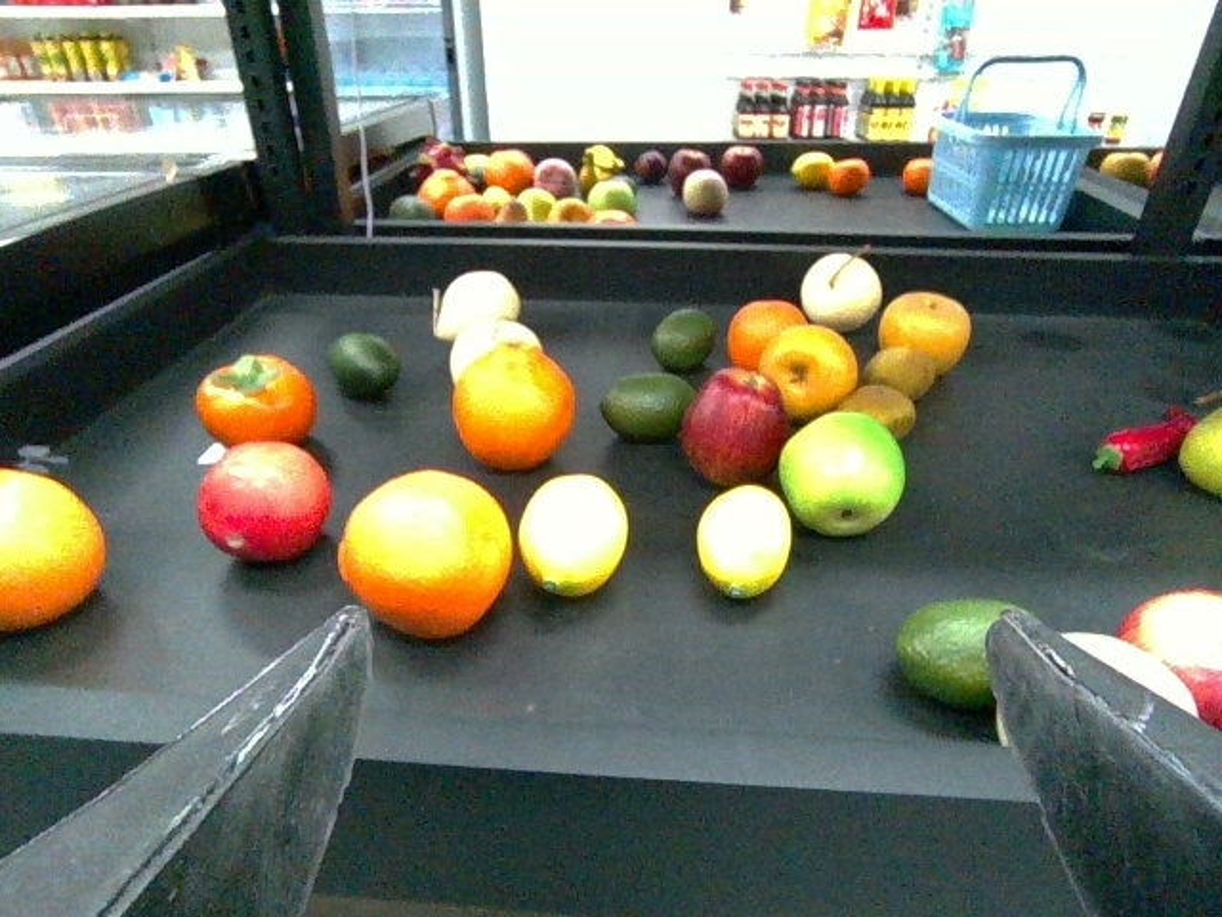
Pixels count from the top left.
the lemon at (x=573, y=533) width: 0.071 m
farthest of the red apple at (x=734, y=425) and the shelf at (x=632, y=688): The red apple
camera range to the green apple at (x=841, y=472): 0.519 m
